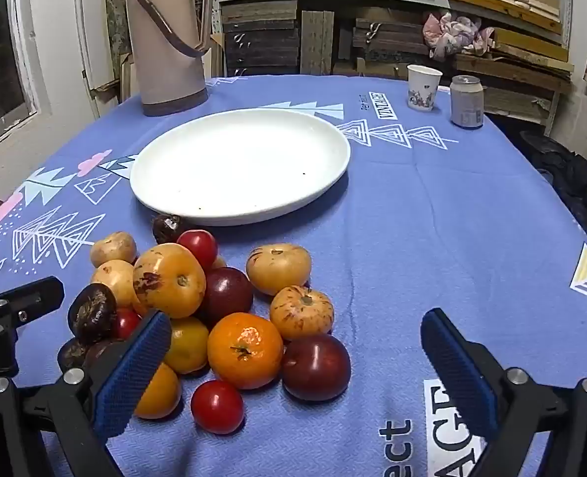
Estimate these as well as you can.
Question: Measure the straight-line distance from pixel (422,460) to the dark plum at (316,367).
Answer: 8.5cm

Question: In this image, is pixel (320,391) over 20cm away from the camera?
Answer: no

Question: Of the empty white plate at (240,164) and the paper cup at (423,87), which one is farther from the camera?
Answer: the paper cup

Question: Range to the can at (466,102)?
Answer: 43.3cm or so.

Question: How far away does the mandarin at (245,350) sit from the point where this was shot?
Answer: I'd say 15.3cm.

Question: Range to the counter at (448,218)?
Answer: Somewhere near 28.2cm.

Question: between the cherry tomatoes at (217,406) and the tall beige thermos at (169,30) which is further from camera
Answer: I'd go with the tall beige thermos.

